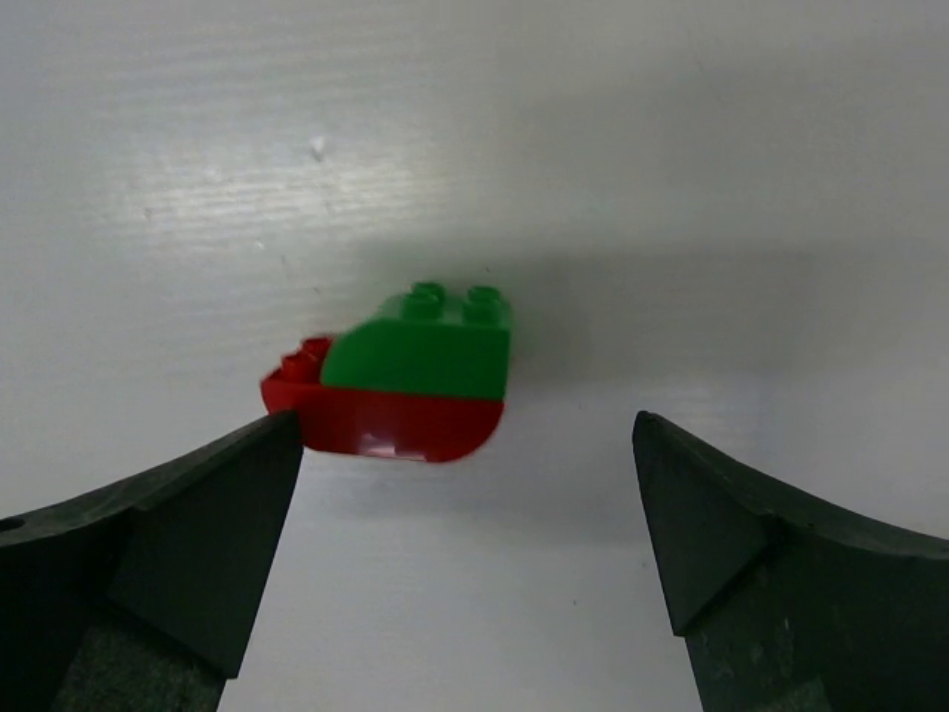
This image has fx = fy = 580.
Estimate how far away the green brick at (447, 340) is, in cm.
14.3
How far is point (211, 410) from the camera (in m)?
0.185
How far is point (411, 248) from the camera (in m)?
0.169
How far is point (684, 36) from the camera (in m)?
0.151
